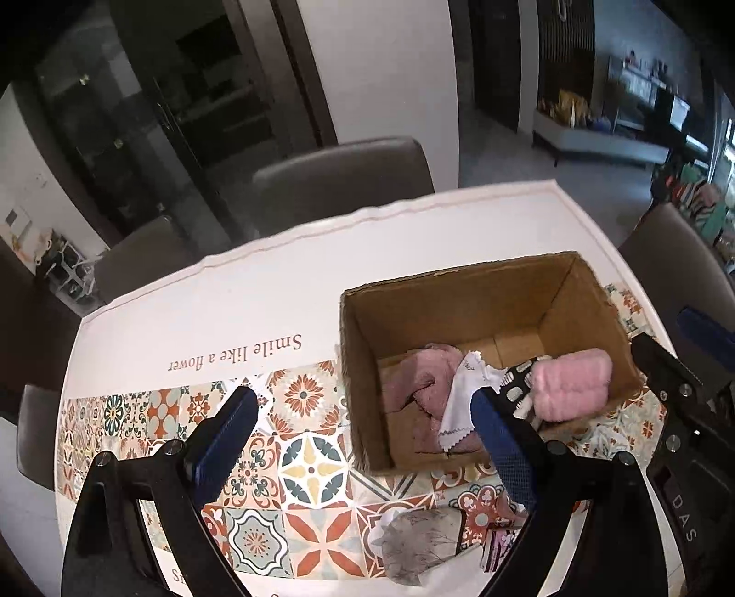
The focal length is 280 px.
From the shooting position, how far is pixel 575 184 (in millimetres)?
1518

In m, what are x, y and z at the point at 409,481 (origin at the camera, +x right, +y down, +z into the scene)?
(0.050, 0.186, 0.270)

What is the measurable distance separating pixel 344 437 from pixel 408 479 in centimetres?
8.9

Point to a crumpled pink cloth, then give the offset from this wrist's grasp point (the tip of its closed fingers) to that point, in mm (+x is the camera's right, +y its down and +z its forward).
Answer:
(417, 381), offset (55, 37, 155)

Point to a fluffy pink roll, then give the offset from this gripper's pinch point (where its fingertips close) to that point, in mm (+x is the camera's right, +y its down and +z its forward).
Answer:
(572, 385), offset (163, 22, 41)

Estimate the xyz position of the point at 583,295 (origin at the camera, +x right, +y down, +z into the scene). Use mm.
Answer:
(209, -16, 211)

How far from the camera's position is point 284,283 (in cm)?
45.9

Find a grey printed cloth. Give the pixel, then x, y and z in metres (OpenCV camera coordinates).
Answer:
(415, 546), at (0.054, 0.245, 0.218)

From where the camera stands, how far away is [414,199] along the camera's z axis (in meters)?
0.52

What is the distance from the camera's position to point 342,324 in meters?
0.21

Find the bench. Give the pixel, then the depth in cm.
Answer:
(321, 257), 47.4 cm

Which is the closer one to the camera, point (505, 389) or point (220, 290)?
point (505, 389)

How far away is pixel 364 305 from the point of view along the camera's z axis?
24.4cm

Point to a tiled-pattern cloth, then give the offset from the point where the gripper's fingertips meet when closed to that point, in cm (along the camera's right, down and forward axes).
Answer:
[302,464], offset (-7.4, 14.9, 16.9)

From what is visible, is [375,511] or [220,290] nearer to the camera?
[375,511]

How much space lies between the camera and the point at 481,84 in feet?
7.03

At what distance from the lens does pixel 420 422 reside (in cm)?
28.6

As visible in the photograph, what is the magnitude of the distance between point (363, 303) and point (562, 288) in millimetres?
212

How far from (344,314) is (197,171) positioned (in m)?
1.46

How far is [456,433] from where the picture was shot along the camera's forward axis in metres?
0.24

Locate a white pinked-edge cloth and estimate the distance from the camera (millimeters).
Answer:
[461,394], 262 millimeters

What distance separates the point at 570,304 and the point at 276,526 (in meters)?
0.42

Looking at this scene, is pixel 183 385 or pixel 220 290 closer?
pixel 183 385
